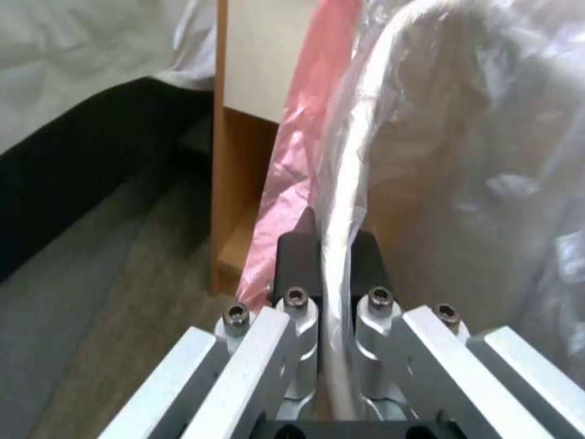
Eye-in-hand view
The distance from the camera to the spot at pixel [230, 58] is 0.387 m.
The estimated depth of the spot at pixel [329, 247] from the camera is 0.106 m.
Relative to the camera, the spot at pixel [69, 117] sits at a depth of 0.276 m.
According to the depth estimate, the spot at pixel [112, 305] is 0.510 m from the camera.
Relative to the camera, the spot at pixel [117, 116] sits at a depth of 0.342 m.
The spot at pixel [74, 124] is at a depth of 0.285 m.
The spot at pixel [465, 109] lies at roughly 0.157 m from the camera.
